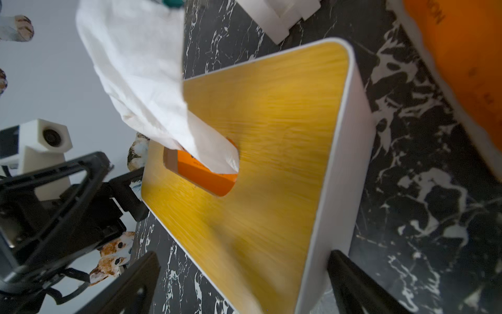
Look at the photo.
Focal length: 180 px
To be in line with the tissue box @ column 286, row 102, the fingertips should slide 2.1cm to the right.
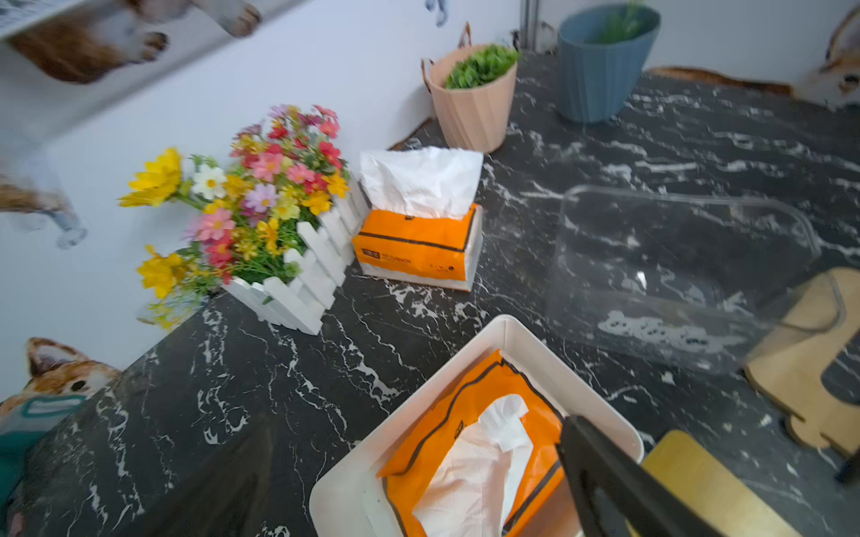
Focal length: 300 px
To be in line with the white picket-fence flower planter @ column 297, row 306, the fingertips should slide 14.7cm to the left.
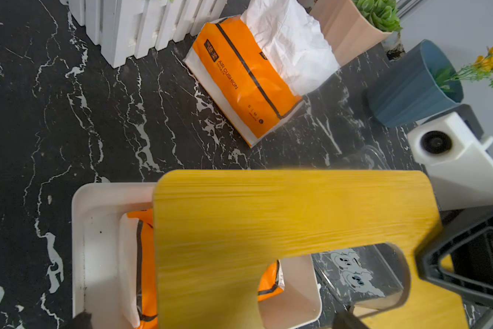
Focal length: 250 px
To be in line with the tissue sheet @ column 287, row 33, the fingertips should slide 8.8cm to the right.
